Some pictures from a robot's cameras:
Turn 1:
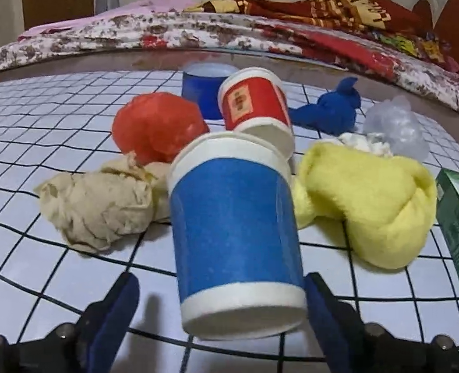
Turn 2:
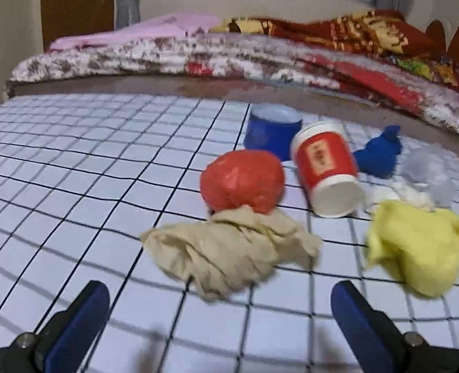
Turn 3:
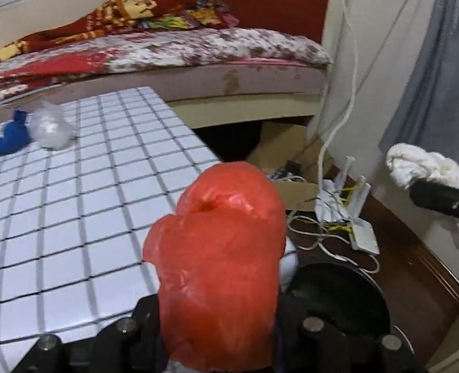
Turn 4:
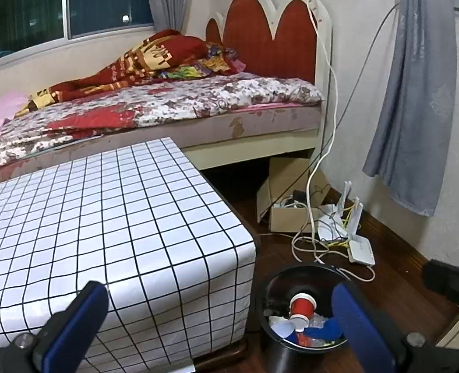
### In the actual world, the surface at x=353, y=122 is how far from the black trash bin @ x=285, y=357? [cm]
About 93 centimeters.

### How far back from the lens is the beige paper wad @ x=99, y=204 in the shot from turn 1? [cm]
About 14 centimeters from the camera.

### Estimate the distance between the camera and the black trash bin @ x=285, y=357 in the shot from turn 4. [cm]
52 centimeters.

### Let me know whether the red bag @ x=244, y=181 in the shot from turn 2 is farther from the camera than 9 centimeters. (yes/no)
yes

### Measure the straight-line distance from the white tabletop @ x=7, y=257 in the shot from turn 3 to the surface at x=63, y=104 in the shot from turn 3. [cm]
I get 47 centimeters.

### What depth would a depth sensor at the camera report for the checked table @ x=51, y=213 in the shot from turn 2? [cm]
22 centimeters.

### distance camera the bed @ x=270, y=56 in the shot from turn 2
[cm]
Somewhere near 52 centimeters.

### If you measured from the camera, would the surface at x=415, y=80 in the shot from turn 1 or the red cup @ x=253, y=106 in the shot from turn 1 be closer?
The red cup @ x=253, y=106 in the shot from turn 1 is closer to the camera.

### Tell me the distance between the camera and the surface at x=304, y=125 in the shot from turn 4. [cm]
Close to 112 centimeters.

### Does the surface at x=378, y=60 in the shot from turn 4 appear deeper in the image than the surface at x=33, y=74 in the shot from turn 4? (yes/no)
no

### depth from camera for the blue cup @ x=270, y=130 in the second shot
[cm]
32 centimeters from the camera.

